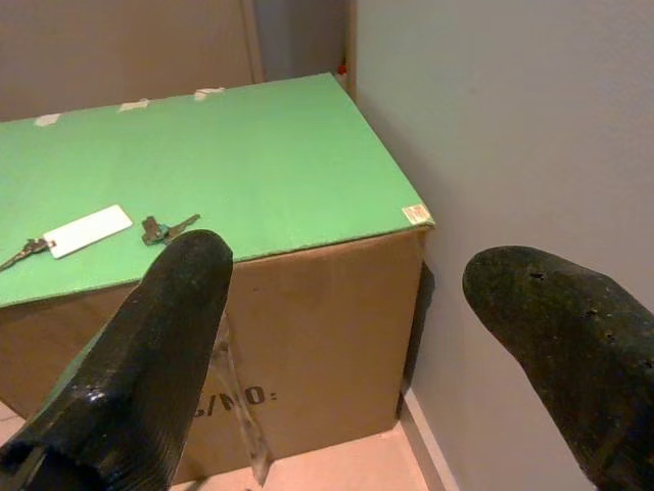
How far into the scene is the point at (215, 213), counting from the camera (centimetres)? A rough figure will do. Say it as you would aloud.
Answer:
Forty-three centimetres
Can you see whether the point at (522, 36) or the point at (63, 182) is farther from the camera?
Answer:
The point at (63, 182)
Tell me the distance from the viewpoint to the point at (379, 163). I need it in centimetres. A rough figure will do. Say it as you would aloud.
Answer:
Forty-eight centimetres
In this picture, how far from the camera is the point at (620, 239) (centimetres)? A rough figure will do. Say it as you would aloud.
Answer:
Twenty-four centimetres
